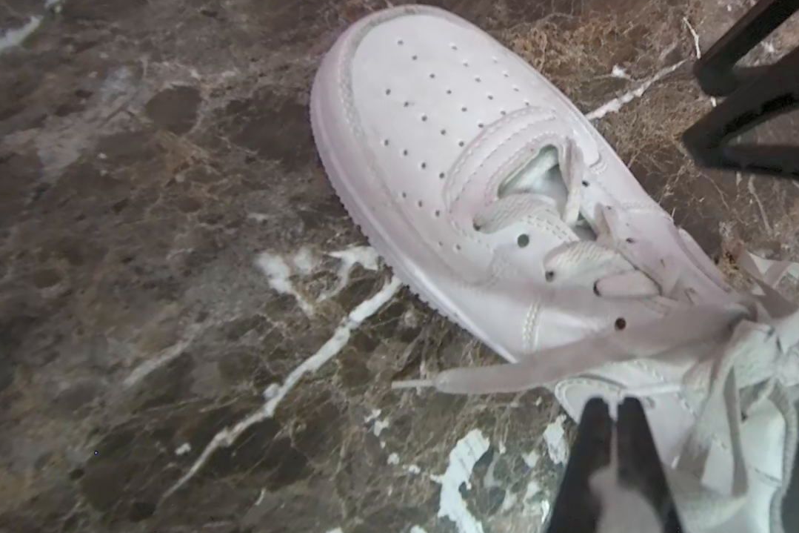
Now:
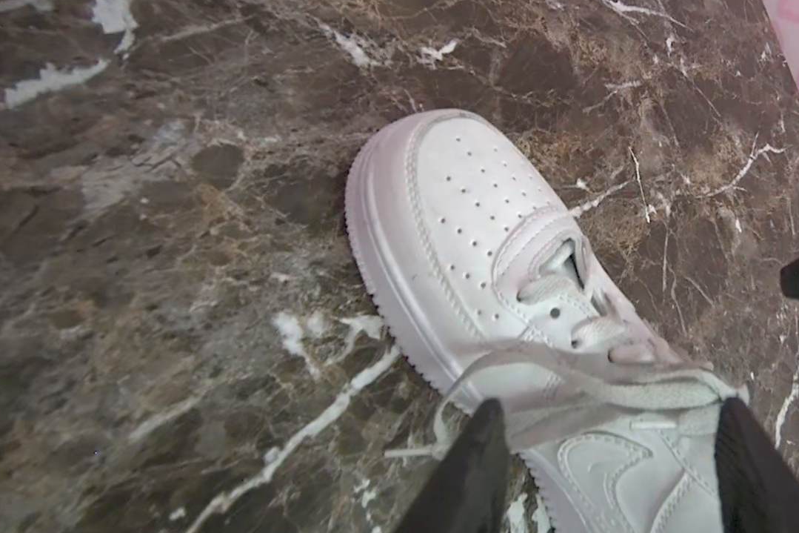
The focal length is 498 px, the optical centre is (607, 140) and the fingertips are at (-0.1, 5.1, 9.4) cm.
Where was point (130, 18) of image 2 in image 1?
out of view
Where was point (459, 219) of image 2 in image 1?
[404, 138]
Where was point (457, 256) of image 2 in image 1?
[406, 182]
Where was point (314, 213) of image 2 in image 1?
[287, 146]
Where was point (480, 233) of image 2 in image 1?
[430, 152]
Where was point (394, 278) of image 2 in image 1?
[360, 209]
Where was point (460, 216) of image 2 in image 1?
[405, 134]
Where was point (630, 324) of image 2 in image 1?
[637, 243]
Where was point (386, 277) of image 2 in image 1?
[356, 208]
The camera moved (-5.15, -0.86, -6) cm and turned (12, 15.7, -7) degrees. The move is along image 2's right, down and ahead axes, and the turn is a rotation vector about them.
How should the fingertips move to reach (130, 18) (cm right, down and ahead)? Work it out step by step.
Same point in image 1: out of view, so can't triangulate
Estimated depth ≈ 19.0 cm
Right of the camera ≈ -18.2 cm
Down from the camera ≈ -4.4 cm
From the fingertips = (right, down, depth) - fingertips = (-18.2, -4.4, 19.0) - (-0.1, 5.1, 9.4) = (-18.1, -9.5, 9.6) cm
Between the fingers? no
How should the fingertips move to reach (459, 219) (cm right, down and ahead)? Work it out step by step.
Same point in image 1: (404, 138)
Lens distortion: small
Without the rotation = (404, 138) rotated by (-12, -15.7, 7) degrees = (209, 214)
Disparity in x = 209 - 459 = -250 px
Pixels from centre = 209 - 607 = -398 px
Depth = (focal length * move right - pixels from centre * move ahead) / disparity = (498 * (-5.15) - (-398) * (-6)) / (-250) = (-2564.7 - 2388) / (-250) = -4952.7 / (-250) = 19.8 cm
Right of the camera ≈ -5.9 cm
Down from the camera ≈ 2.9 cm
From the fingertips = (right, down, depth) - fingertips = (-5.9, 2.9, 19.8) - (-0.1, 5.1, 9.4) = (-5.8, -2.2, 10.4) cm
Between the fingers? no
